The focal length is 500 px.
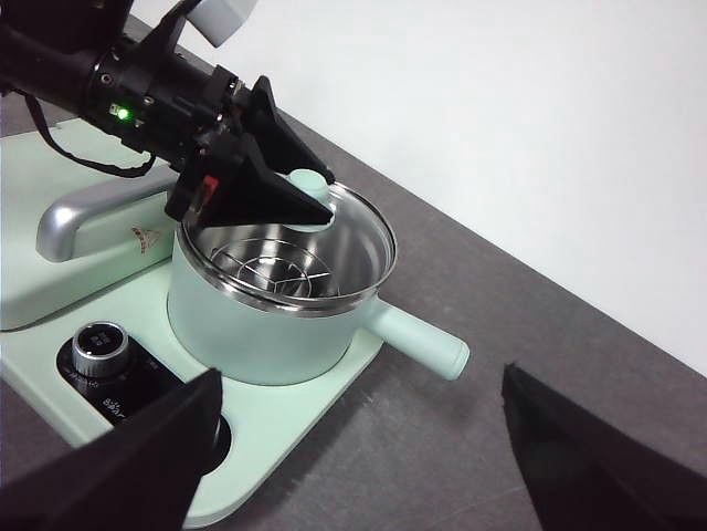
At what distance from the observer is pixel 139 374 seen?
1.110 ft

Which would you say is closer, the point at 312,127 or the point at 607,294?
the point at 607,294

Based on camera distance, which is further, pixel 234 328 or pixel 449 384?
pixel 449 384

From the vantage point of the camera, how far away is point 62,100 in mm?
271

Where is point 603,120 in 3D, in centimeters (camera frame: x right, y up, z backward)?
(29.6, 17.6, -61.5)

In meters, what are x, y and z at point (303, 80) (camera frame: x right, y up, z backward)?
(-0.094, 0.290, -0.789)

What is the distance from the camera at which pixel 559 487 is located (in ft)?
0.31

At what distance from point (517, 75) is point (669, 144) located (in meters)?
0.20

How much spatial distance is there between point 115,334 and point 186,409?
0.27 m

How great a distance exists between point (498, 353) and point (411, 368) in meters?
0.12

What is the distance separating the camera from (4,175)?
38.6cm

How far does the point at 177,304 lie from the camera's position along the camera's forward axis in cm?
35.9

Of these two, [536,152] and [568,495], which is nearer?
[568,495]

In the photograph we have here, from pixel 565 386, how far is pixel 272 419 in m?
0.36

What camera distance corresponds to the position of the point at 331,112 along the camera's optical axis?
78.7cm

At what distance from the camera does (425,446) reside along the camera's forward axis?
441mm

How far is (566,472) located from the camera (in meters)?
0.09
